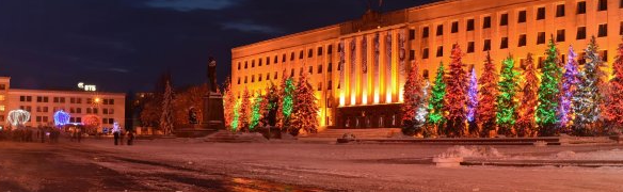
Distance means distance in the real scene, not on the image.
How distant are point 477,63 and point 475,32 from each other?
10.6 ft

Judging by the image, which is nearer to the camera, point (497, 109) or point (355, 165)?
point (355, 165)

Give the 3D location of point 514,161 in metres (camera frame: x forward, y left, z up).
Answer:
(26.08, -7.00, -2.26)

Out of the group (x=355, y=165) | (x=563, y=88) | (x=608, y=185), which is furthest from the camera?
(x=563, y=88)

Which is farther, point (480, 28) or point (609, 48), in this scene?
point (480, 28)

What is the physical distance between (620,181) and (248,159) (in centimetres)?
1736

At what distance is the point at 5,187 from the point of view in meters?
16.0

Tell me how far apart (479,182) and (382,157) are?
1650 cm

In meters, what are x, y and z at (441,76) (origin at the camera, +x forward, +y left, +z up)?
(69.92, -12.01, 1.83)

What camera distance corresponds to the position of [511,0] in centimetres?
7341

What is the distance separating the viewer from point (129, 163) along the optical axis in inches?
1099

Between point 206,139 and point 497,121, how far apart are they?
82.1 ft

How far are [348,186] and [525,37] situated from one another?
58.4 meters

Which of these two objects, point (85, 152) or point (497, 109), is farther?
point (497, 109)

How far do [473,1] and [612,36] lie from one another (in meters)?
17.0

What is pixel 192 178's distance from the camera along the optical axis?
19827 mm

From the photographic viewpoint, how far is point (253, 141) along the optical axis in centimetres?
6322

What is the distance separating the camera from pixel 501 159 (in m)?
27.1

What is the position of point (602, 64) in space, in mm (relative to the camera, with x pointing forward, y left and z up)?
(56189, -21489, 2329)

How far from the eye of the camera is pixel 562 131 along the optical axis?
5727 centimetres

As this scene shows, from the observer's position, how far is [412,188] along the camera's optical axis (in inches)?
658

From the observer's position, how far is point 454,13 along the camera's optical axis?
7932 cm

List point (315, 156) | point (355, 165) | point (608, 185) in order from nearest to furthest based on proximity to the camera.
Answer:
1. point (608, 185)
2. point (355, 165)
3. point (315, 156)
